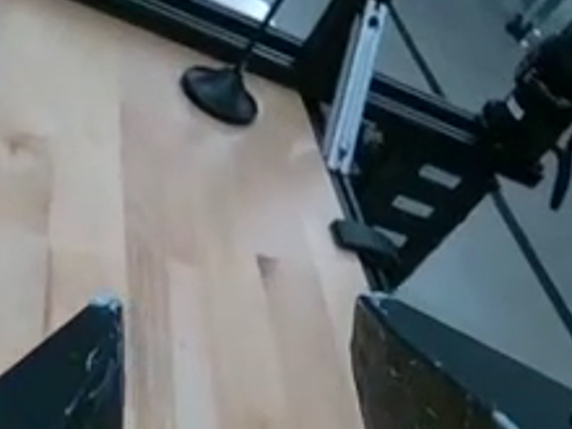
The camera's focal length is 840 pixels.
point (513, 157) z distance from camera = 35.5 in.
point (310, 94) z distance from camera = 30.8 in.
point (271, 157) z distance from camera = 26.0 in.
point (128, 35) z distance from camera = 26.9 in.
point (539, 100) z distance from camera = 34.5 in.
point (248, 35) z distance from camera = 30.8 in.
